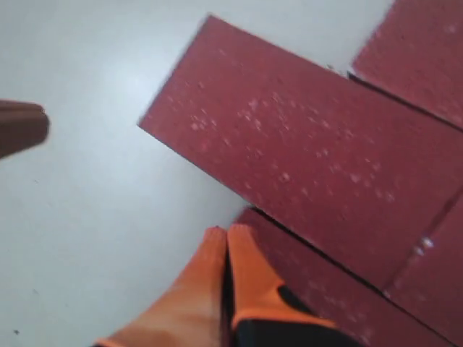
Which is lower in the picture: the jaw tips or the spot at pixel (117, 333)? The spot at pixel (117, 333).
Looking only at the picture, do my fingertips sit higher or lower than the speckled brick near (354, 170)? Lower.
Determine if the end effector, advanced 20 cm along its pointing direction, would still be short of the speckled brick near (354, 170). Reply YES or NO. NO.
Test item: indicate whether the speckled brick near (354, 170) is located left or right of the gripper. Right.
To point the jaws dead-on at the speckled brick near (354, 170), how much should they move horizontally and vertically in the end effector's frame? Right: 8.8 cm; down: 2.3 cm.
